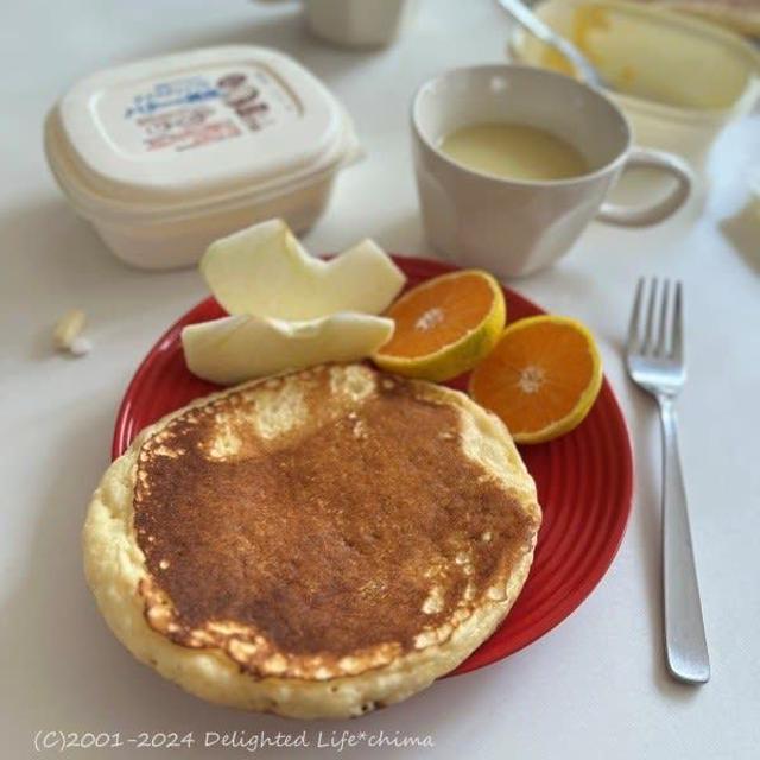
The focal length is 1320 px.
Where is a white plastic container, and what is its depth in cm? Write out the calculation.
Position in the image: (197, 149)
Edge pixels: (52, 170), (352, 127)
Size in the image = √((352 − 52)² + (170 − 127)²) = 303 px
Real size ≈ 13.5 cm
Depth = focal length × real size ÷ size in the image = 1320 × 13.5 ÷ 303 = 58.8 cm
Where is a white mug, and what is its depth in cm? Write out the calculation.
Position in the image: (526, 204)
Edge pixels: (415, 157), (690, 183)
Size in the image = √((690 − 415)² + (183 − 157)²) = 276 px
Real size ≈ 12.6 cm
Depth = focal length × real size ÷ size in the image = 1320 × 12.6 ÷ 276 = 60.3 cm
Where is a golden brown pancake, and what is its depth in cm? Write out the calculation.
Position in the image: (312, 539)
Edge pixels: (88, 575), (537, 507)
Size in the image = √((537 − 88)² + (575 − 507)²) = 454 px
Real size ≈ 16.1 cm
Depth = focal length × real size ÷ size in the image = 1320 × 16.1 ÷ 454 = 46.8 cm
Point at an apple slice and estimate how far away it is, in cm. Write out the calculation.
Position in the image: (279, 344)
Edge pixels: (184, 352), (391, 333)
Size in the image = √((391 − 184)² + (352 − 333)²) = 208 px
Real size ≈ 8.3 cm
Depth = focal length × real size ÷ size in the image = 1320 × 8.3 ÷ 208 = 52.7 cm
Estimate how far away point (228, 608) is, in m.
0.45
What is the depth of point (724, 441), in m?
0.56
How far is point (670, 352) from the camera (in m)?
0.59
